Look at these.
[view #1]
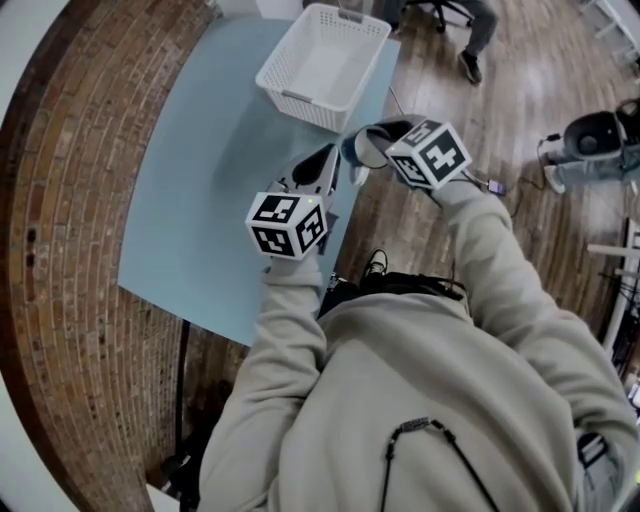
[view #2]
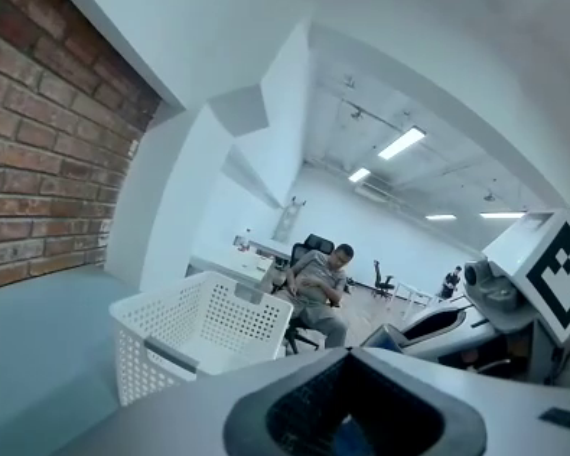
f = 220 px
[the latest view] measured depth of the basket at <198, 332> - 0.6 m
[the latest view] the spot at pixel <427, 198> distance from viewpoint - 4.5 m
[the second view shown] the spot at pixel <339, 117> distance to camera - 3.4 m
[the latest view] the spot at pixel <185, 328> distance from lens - 0.5 m
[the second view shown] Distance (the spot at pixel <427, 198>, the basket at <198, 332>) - 5.4 m
